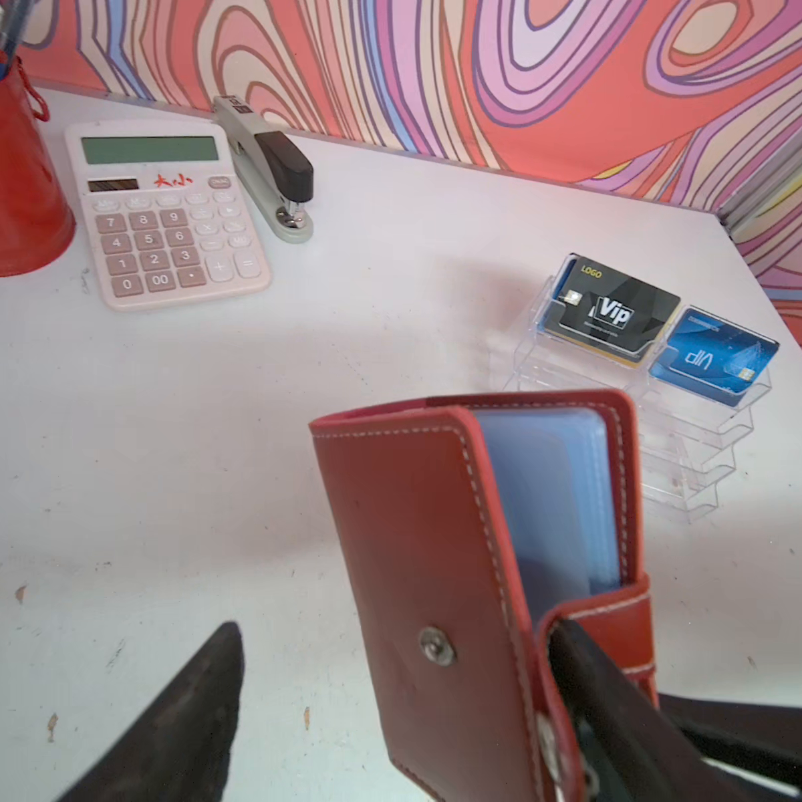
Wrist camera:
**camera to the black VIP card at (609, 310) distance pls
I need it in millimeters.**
336 millimeters

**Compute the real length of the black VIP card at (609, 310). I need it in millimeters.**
91 millimeters

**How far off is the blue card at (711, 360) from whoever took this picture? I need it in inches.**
14.1 inches

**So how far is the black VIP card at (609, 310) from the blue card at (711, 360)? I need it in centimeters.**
10.0 centimeters

